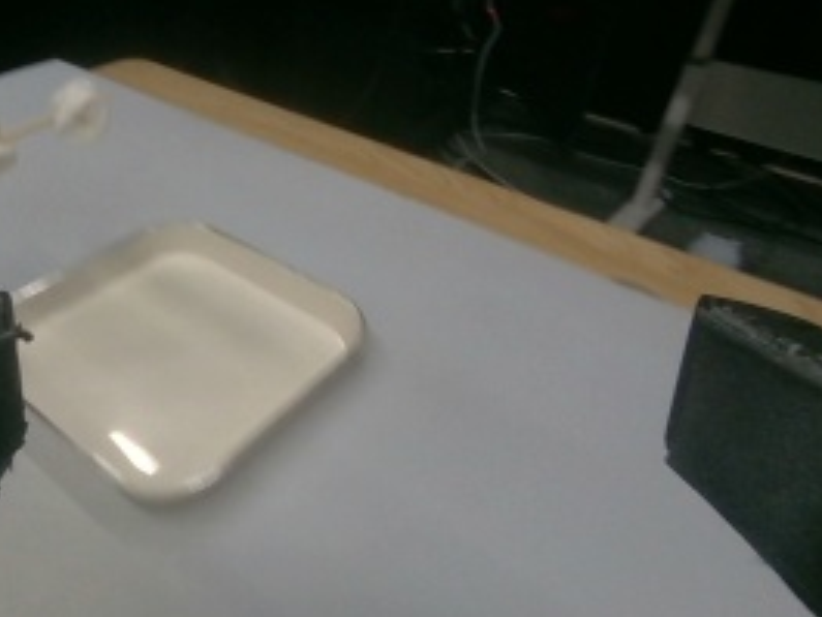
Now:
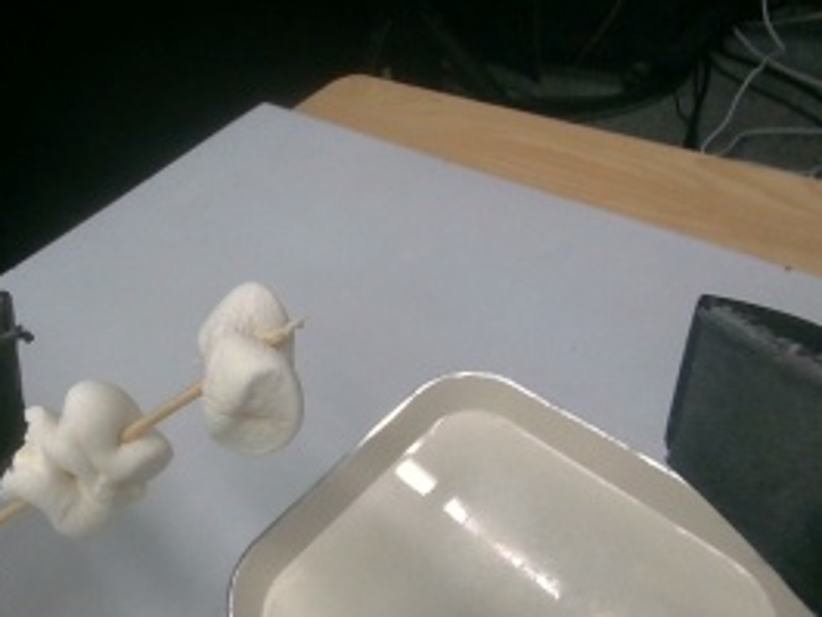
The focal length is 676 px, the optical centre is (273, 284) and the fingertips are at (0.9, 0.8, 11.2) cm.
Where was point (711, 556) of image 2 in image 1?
[328, 332]
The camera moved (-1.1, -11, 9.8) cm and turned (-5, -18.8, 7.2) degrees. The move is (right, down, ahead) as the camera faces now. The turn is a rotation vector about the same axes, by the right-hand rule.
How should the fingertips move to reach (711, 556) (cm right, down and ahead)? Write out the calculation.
Same point in image 1: (328, 332)
Lens distortion: small
Without the rotation = (328, 332) rotated by (5, 18.8, -7.2) degrees = (568, 251)
Disparity in y = 251 - 556 = -305 px
Pixels from centre = 251 - 284 = -33 px
Depth = (focal length * move down - pixels from centre * move ahead) / disparity = (676 * (-11) - (-33) * 9.8) / (-305) = (-7436 - (-323.4)) / (-305) = -7112.6 / (-305) = 23.3 cm
Right of the camera ≈ 15.3 cm
Down from the camera ≈ 9.5 cm
From the fingertips = (right, down, depth) - fingertips = (15.3, 9.5, 23.3) - (0.9, 0.8, 11.2) = (14.4, 8.7, 12.1) cm
Between the fingers? no
